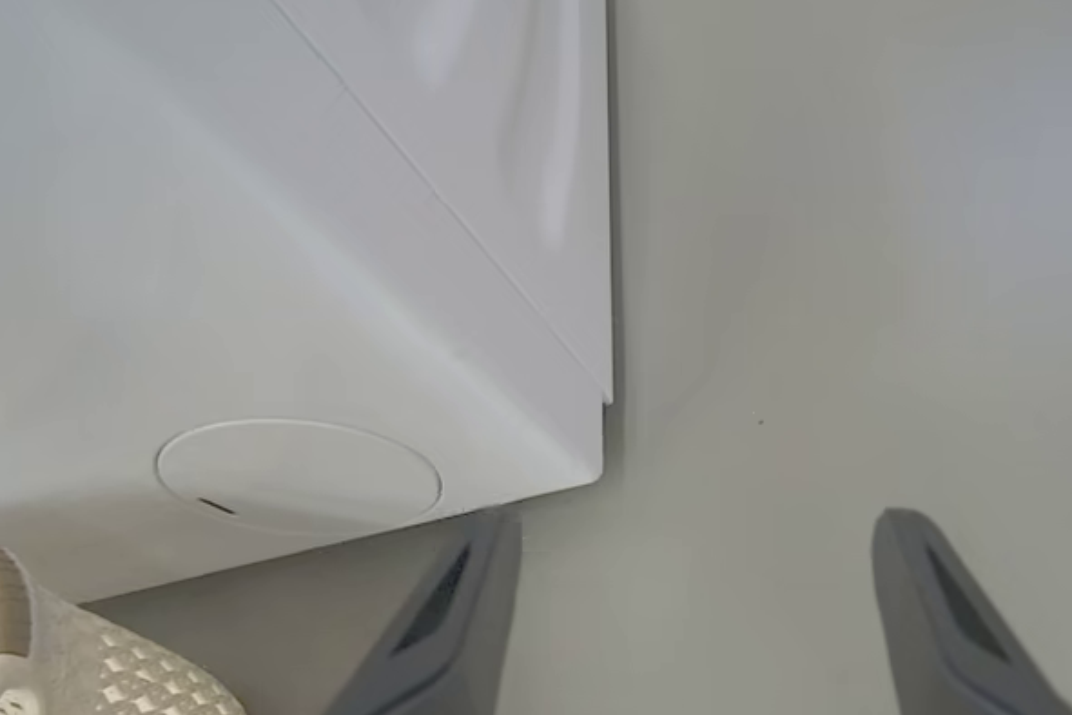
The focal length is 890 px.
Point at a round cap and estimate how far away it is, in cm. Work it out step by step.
Position in the image: (300, 476)
Endpoints: (164, 446), (433, 505)
Apparent size = √((433 - 164)² + (505 - 446)²) = 275 px
Actual size ≈ 10.6 cm
Distance = focal length × actual size / apparent size = 890 × 10.6 / 275 = 34.3 cm
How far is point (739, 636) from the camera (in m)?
0.332
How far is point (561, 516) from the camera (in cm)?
39.1
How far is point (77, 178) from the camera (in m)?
0.211
